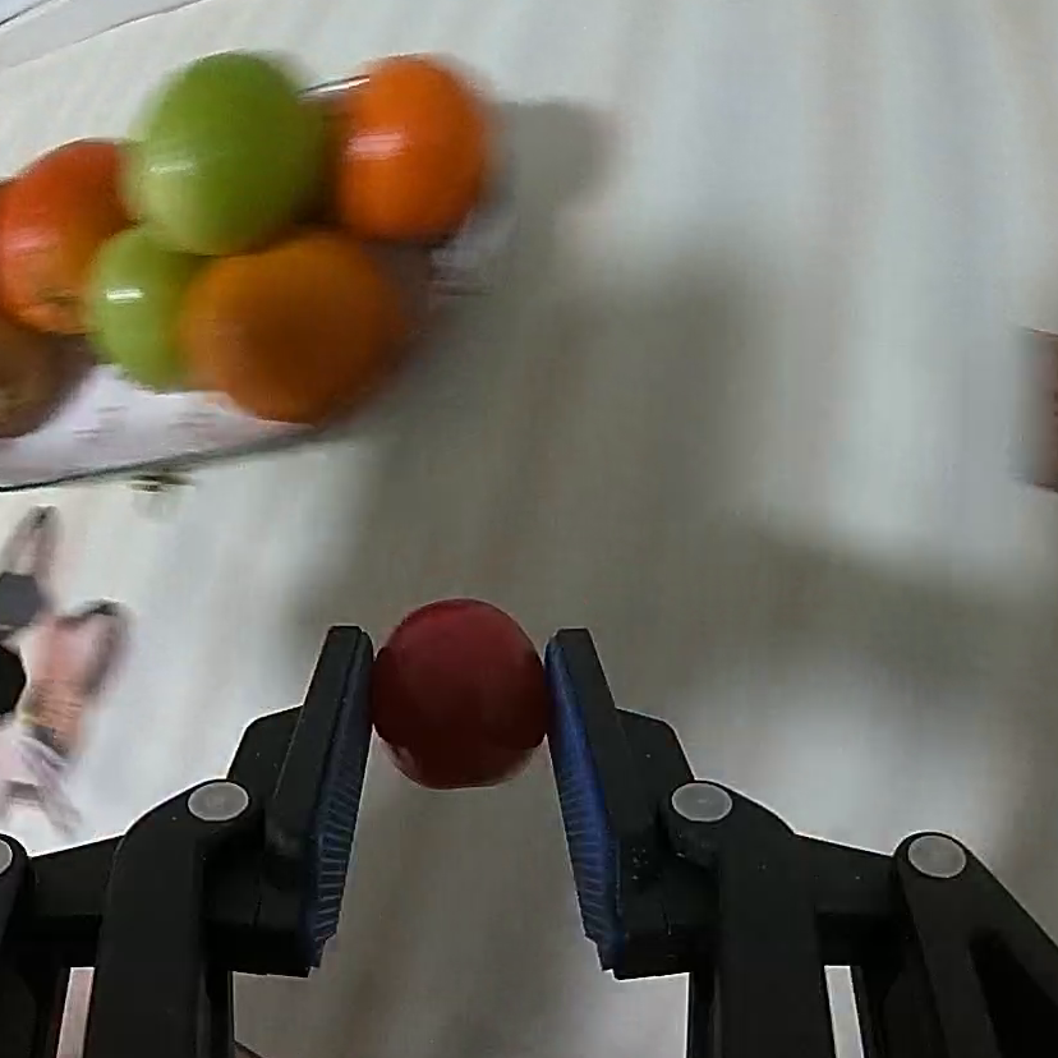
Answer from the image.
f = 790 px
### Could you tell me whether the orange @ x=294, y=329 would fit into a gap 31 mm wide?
No

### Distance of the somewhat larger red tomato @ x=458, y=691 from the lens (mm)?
115

